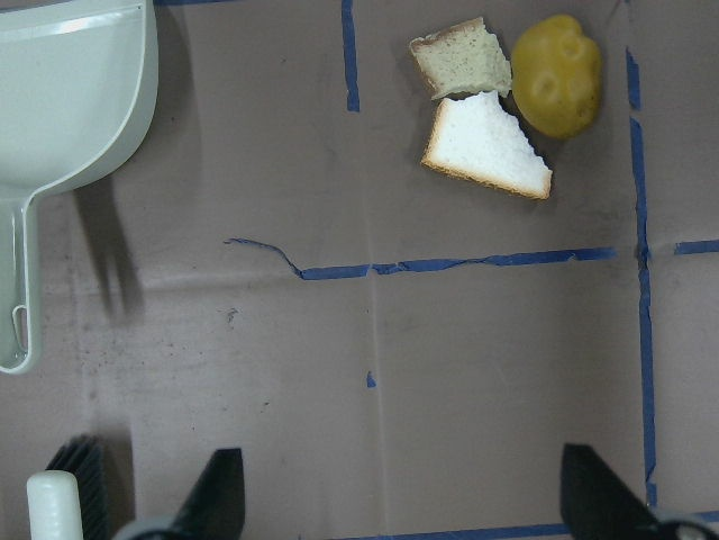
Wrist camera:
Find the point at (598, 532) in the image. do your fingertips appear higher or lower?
higher
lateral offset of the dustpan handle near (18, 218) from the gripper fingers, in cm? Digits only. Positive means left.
26.3
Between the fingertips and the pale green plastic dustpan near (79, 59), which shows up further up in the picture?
the pale green plastic dustpan near (79, 59)
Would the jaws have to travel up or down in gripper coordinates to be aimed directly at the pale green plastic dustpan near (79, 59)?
up
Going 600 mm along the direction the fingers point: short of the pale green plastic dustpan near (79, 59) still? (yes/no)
no
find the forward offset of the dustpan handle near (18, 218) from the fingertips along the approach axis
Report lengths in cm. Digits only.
22.8
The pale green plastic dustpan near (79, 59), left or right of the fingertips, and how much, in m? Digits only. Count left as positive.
0.249
